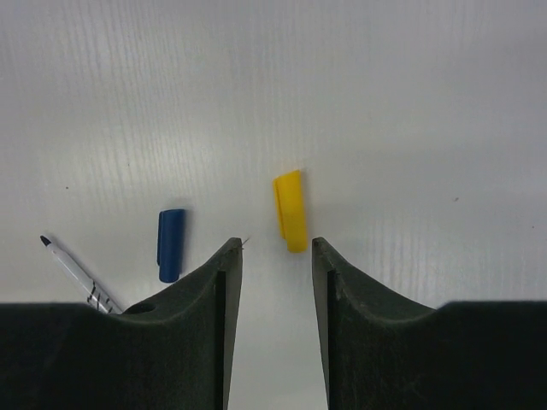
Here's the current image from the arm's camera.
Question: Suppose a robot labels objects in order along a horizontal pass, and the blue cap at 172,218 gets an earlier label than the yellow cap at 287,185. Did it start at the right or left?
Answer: left

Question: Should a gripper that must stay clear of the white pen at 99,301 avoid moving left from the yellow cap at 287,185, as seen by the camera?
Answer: yes

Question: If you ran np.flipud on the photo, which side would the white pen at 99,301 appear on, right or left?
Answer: left

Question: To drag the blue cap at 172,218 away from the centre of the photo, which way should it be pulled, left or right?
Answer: left

